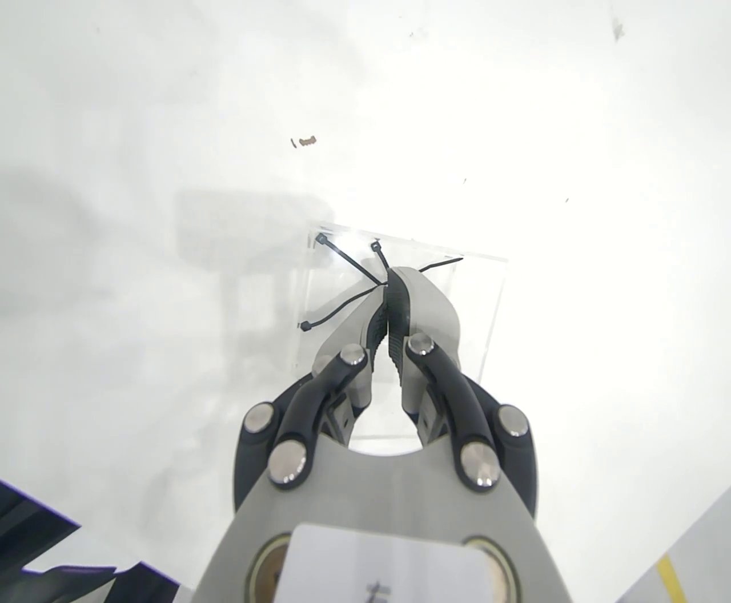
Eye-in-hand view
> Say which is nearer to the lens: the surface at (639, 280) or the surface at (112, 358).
the surface at (112, 358)
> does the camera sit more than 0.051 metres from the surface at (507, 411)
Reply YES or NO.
YES
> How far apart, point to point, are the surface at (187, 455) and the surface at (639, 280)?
~0.33 metres
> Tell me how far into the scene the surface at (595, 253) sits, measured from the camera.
~0.18 metres
